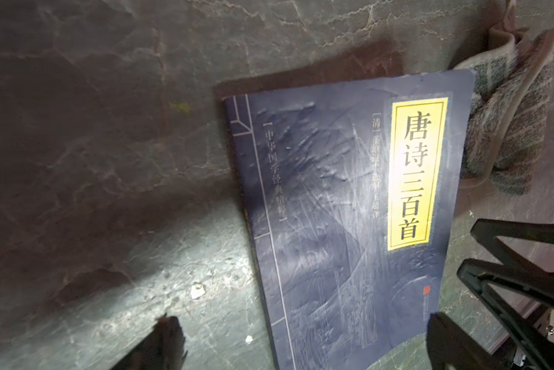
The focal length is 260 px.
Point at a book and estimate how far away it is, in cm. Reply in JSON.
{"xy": [348, 153], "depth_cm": 14.6}
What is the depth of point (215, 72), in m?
0.121
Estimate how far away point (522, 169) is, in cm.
21.7
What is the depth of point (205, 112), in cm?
12.0
